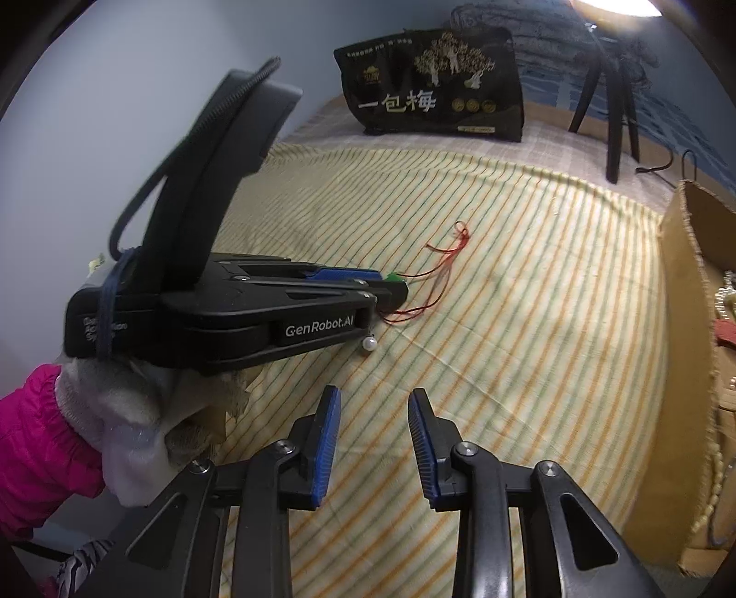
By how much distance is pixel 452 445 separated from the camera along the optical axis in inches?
3.02

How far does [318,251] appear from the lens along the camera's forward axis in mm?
239

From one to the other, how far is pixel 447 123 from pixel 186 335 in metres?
0.363

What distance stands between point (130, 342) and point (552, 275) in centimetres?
22.6

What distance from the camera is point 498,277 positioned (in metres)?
0.174

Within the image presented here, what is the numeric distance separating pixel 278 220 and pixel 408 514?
28.9cm

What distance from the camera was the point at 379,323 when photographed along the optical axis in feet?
0.606

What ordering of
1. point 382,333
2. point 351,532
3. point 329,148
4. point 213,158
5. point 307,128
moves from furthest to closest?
point 307,128, point 329,148, point 382,333, point 351,532, point 213,158

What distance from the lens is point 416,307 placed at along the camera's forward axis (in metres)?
0.183

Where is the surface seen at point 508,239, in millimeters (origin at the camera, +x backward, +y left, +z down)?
(-187, -103, -60)

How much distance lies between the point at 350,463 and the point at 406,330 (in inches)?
3.42

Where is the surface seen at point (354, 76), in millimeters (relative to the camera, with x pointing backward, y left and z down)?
(-281, 21, -332)

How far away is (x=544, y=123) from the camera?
276mm

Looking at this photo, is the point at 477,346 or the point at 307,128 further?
the point at 307,128

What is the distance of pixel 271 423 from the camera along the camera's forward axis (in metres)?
0.172

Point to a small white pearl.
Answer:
(369, 344)

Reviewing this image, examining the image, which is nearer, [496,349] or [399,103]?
[496,349]

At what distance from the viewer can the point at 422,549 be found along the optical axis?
0.108 metres
